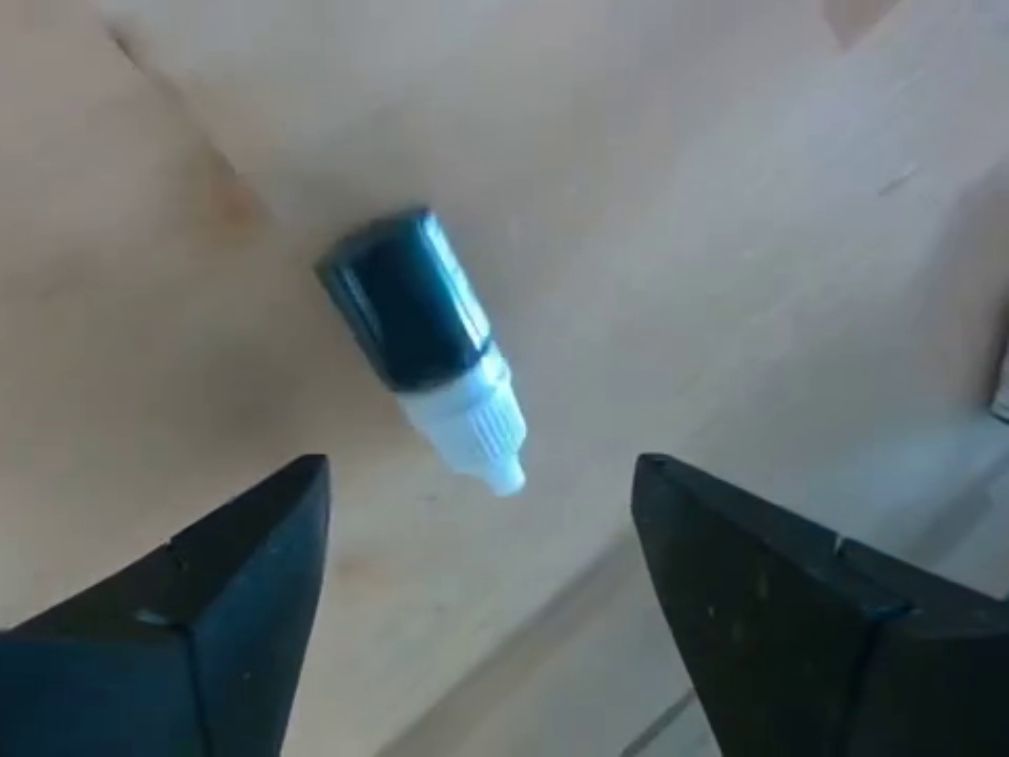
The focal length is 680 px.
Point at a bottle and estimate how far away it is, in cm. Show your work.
Position in the image: (392, 276)
Endpoints: (387, 385), (490, 333)
Span in the image = √((490 − 387)² + (385 − 333)²) = 115 px
True span ≈ 1.8 cm
Distance from the camera = focal length × true span ÷ span in the image = 680 × 1.8 ÷ 115 = 10.6 cm
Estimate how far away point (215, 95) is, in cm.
9.9
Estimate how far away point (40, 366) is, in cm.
10.3
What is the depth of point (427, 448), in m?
0.121
